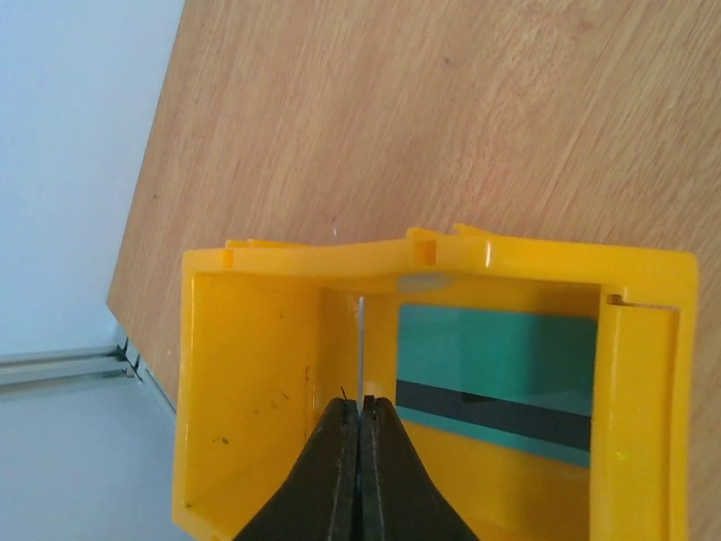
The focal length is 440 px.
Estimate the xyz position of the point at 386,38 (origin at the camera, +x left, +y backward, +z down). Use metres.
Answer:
(-0.015, -0.226, -0.117)

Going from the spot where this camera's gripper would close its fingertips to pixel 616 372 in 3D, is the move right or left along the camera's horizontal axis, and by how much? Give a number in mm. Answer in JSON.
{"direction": "right", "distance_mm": 68}

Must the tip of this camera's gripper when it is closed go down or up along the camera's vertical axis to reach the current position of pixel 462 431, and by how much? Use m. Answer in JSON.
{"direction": "down", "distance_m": 0.036}

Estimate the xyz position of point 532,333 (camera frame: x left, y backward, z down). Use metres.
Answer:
(-0.068, -0.170, 0.025)

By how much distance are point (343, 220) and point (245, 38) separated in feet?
0.539

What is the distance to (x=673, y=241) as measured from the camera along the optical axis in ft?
0.478

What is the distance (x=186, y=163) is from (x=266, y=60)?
110 mm

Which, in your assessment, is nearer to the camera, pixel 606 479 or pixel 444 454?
pixel 606 479

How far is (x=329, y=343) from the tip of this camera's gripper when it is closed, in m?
0.143

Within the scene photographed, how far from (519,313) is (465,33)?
127 mm

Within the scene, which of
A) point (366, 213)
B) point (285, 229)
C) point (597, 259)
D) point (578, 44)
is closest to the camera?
point (597, 259)

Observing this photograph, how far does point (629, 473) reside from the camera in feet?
0.377

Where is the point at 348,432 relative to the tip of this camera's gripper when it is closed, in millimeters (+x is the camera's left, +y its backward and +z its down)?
(2, 17, -4)

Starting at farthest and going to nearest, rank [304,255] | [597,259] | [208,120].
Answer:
1. [208,120]
2. [304,255]
3. [597,259]

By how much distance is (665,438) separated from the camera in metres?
0.117

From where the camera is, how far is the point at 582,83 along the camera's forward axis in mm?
166

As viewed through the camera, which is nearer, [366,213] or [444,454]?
[444,454]

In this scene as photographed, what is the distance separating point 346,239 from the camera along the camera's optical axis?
0.778ft

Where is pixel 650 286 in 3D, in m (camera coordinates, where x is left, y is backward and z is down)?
(-0.077, -0.114, 0.005)

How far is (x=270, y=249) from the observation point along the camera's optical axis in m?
0.157

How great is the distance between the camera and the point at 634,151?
154mm

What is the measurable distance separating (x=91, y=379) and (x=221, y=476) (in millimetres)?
307

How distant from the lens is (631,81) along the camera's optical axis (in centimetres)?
15.5

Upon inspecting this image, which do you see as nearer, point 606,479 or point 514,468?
point 606,479

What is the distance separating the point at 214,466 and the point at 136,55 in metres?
0.328

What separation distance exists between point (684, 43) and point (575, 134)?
41 millimetres

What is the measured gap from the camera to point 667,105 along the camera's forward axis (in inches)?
5.84
